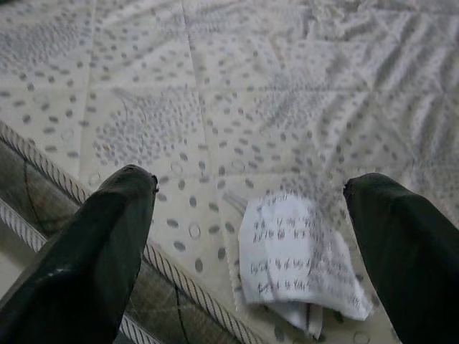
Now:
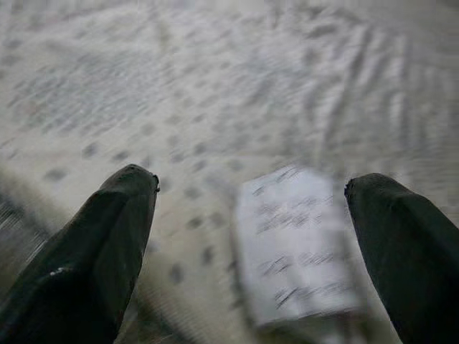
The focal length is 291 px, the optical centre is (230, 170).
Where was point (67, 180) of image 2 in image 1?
hidden
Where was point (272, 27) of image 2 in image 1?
[304, 35]
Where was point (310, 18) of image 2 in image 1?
[347, 15]
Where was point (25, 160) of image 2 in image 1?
hidden
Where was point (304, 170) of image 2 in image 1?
[293, 194]
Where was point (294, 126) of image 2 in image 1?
[307, 142]
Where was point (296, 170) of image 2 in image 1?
[287, 193]
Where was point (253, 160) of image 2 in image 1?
[265, 178]
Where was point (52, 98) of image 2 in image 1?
[119, 137]
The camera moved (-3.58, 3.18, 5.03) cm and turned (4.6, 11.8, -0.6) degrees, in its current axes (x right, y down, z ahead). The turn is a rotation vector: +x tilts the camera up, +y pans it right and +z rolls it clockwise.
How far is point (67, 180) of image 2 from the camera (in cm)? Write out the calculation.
Same point in image 1: hidden, so can't triangulate
Estimated depth ~ 13.8 cm
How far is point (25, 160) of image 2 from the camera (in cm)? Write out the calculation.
Same point in image 1: hidden, so can't triangulate
Estimated depth ~ 13.8 cm
